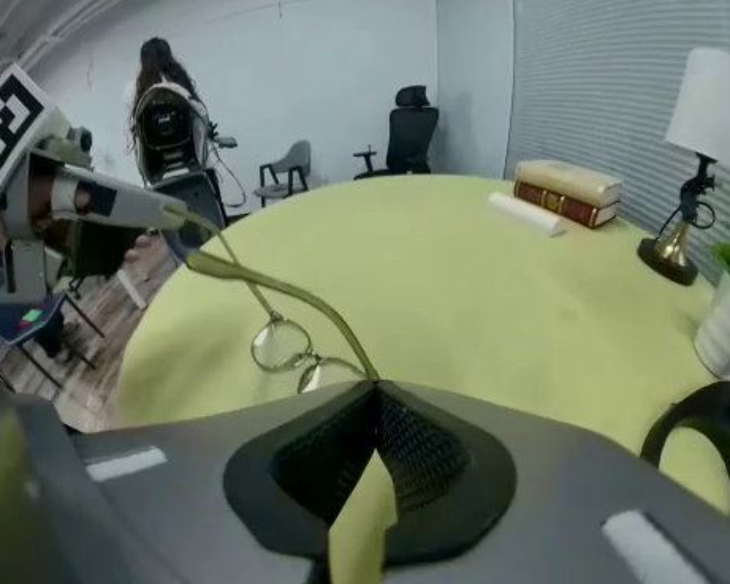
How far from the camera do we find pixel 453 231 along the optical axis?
1.252ft

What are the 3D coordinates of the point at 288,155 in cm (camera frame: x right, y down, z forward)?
(-70.0, -120.7, 188.5)

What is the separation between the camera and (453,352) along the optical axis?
0.660ft

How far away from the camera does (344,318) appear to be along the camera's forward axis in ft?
0.798

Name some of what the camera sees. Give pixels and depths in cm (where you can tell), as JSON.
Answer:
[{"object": "white lamp", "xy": [702, 111]}, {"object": "lenses", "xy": [285, 345], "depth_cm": 22.0}, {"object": "book", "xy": [567, 187], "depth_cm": 37.4}]

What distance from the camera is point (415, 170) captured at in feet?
5.968

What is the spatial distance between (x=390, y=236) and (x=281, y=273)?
0.180m

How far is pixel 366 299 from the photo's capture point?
0.263 metres

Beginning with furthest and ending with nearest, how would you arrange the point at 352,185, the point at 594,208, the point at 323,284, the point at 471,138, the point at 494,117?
the point at 471,138
the point at 494,117
the point at 352,185
the point at 594,208
the point at 323,284

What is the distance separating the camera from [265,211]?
1.778 feet

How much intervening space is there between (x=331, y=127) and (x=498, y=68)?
1.601m

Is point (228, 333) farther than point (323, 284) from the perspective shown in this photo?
No

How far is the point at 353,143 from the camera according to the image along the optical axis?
206.9 centimetres

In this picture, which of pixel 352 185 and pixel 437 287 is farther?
pixel 352 185

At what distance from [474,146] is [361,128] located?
1200 millimetres

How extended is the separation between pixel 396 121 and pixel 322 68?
86.4cm

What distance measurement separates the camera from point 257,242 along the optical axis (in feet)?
1.320

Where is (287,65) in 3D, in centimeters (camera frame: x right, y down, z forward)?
(-74.5, -203.4, 156.0)
